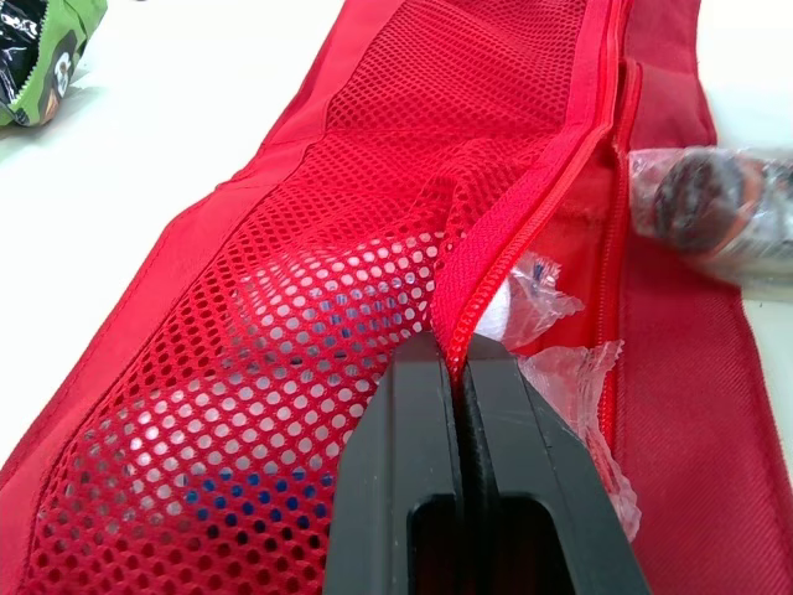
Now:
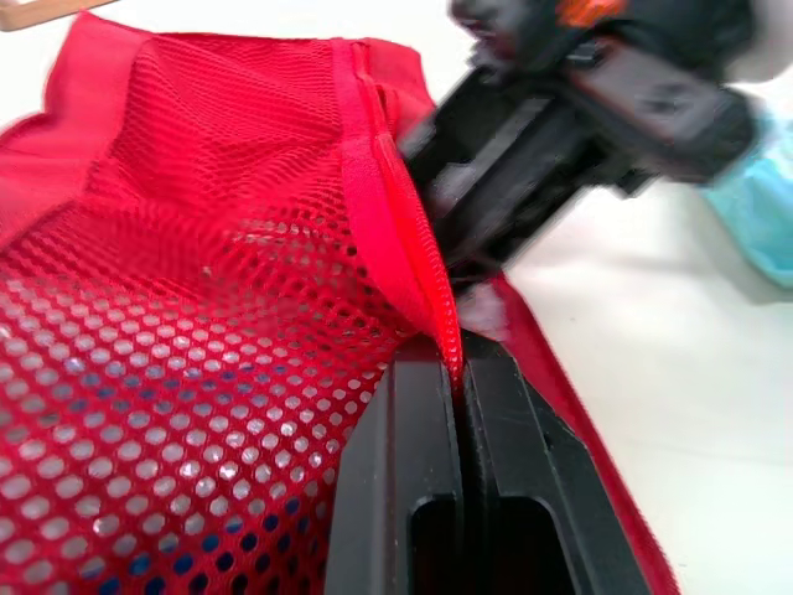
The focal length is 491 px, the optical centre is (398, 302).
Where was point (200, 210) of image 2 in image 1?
[366, 180]
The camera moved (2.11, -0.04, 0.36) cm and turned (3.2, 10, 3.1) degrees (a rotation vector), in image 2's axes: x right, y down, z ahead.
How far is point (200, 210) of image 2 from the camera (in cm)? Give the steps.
In image 1: (366, 180)
Lens distortion: small
Corrected for the turn = (366, 180) rotated by (-3.2, -10, -3.1) degrees = (273, 210)
Disparity in x = 273 - 200 = 73 px
Pixels from centre = 273 - 398 = -125 px
Depth = (focal length * move right - pixels from centre * move ahead) / disparity = (491 * 2.11 - (-125) * 0.36) / 73 = (1036.01 - (-45)) / 73 = 1081.01 / 73 = 14.8 cm
